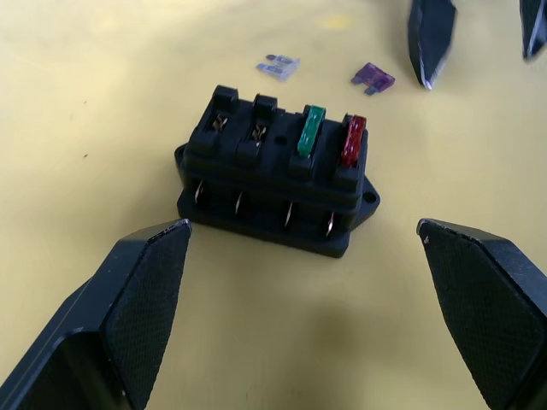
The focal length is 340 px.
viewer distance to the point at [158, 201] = 5.0 inches
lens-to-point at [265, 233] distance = 4.6 inches
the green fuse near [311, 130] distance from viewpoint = 4.2 inches
